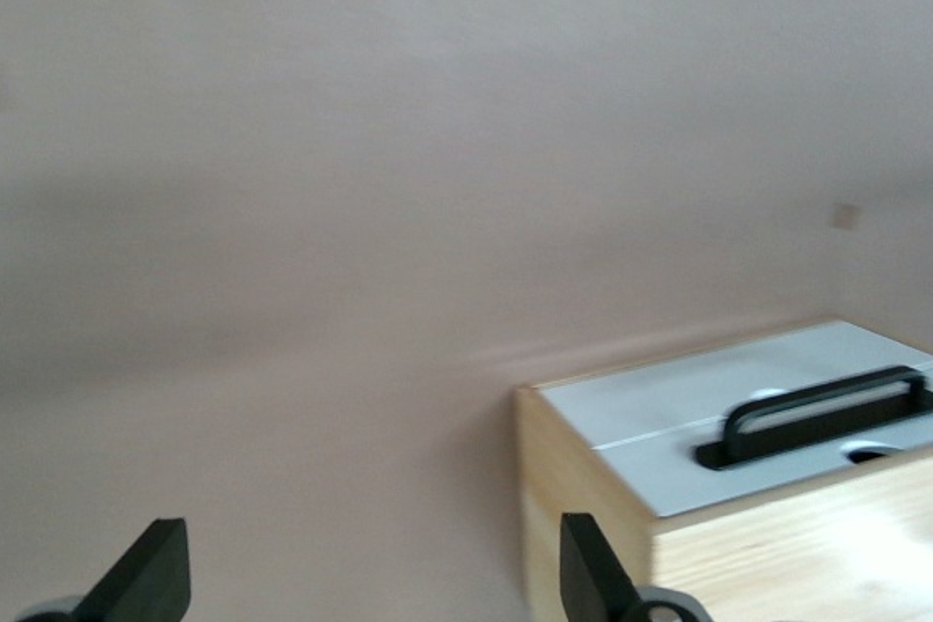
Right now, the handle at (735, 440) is 14 in from the gripper tips.
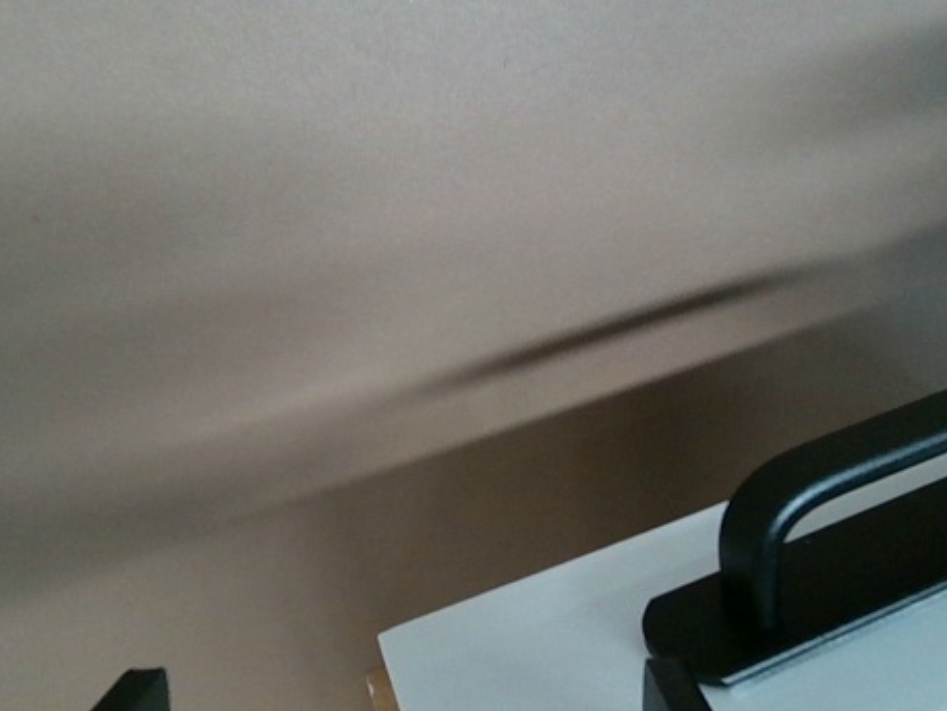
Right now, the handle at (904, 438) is 5 in from the gripper tips.
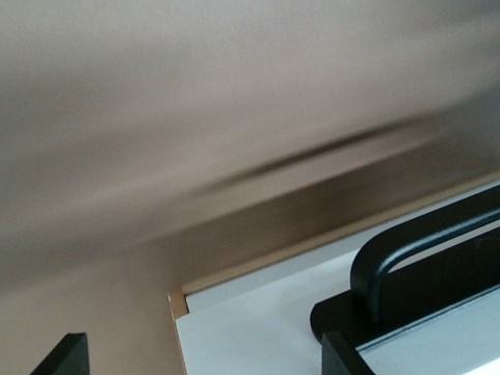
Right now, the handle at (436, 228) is 5 in from the gripper tips.
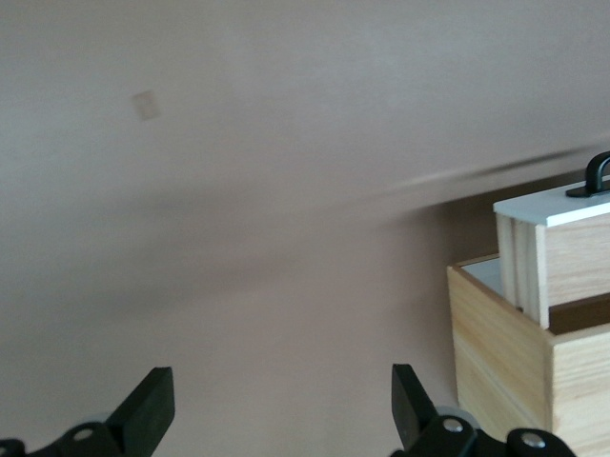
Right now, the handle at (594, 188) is 14 in from the gripper tips.
